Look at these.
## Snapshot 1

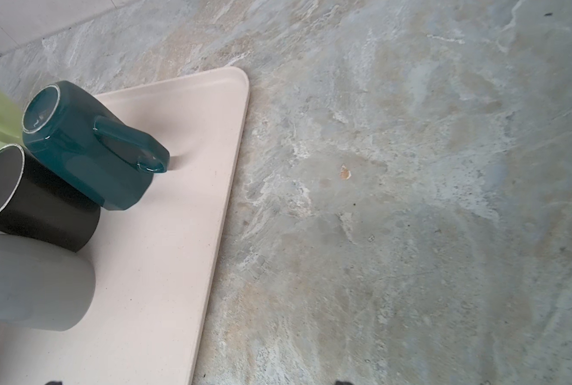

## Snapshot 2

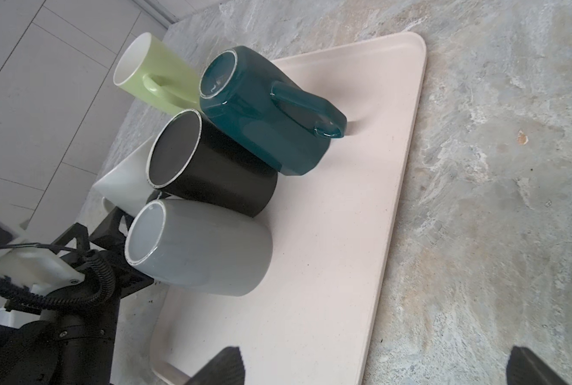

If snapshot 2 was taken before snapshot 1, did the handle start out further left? No
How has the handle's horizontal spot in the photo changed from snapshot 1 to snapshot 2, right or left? Right
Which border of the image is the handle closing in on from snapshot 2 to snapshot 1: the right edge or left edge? Left edge
